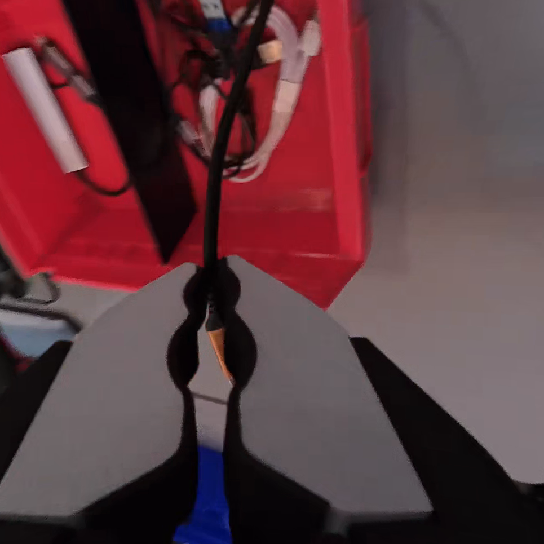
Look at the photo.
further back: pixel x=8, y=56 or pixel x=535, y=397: pixel x=535, y=397
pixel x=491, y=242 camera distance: 0.336 m
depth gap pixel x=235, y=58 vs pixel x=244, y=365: 0.216 m
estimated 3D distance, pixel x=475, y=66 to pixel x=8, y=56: 0.337 m
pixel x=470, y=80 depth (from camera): 0.281 m
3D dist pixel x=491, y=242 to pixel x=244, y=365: 0.290 m
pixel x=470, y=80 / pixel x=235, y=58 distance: 0.142 m
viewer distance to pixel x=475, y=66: 0.276 m
